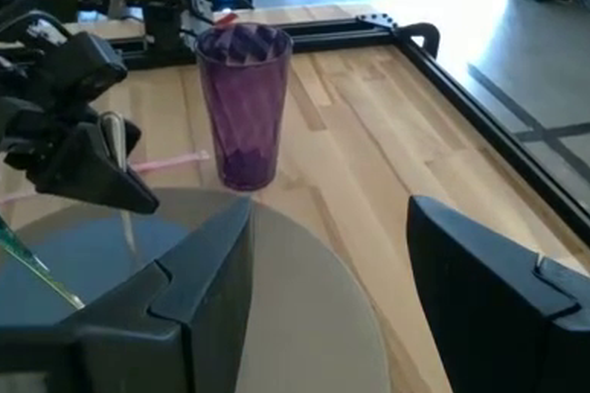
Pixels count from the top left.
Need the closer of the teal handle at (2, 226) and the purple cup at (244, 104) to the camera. The closer one is the teal handle.
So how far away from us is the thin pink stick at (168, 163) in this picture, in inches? Somewhere near 22.0 in.
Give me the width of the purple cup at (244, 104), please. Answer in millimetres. Something like 75 mm.
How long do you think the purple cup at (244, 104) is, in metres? I'd put the purple cup at (244, 104) at 0.170 m.
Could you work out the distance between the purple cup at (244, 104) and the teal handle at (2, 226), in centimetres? Approximately 21.5 cm.
